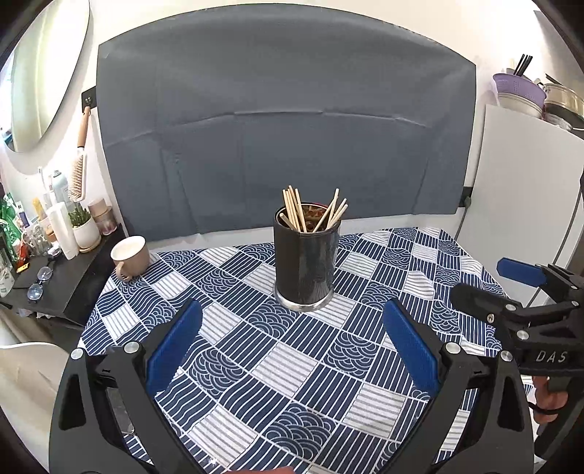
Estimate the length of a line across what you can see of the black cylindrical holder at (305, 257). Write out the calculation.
Physical span ≈ 9.7 cm
Opposite edges: (275, 258), (334, 263)
Apparent span = √((334 − 275)² + (263 − 258)²) = 59 px
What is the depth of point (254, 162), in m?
0.52
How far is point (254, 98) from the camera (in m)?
0.43
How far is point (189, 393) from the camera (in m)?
0.24
